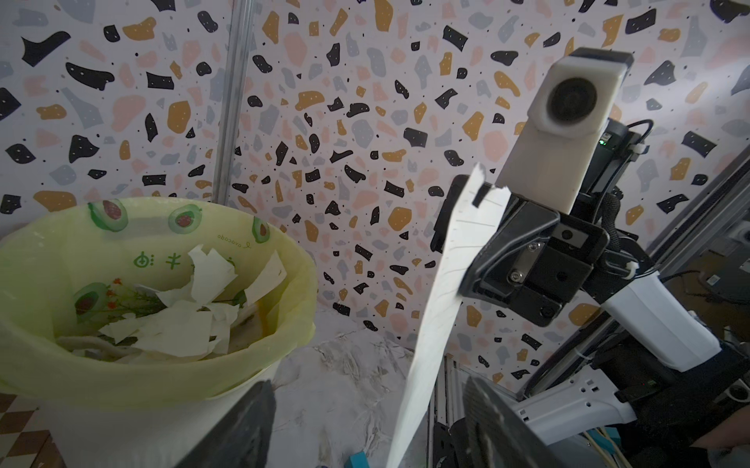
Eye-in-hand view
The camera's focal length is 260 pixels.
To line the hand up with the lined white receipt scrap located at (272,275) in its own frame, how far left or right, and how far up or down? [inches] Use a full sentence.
It's 5.4 in left and 4.6 in down in the gripper's frame.
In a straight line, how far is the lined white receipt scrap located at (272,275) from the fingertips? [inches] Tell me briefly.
I'd put it at 12.1 in.
